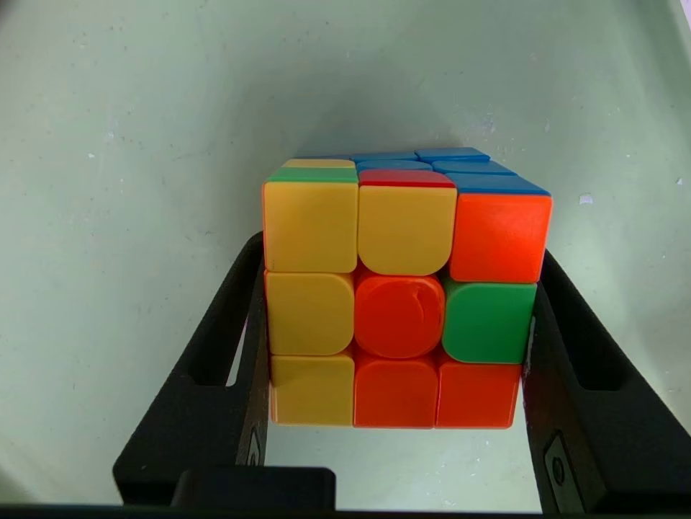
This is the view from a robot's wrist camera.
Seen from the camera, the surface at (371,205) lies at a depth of 9.7 centimetres.
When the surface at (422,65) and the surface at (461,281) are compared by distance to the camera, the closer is the surface at (461,281).
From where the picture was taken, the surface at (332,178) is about 10.1 centimetres away.
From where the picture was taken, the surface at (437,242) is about 9.9 centimetres away.
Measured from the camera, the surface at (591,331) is 9.3 centimetres away.
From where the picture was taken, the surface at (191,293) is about 15.3 centimetres away.
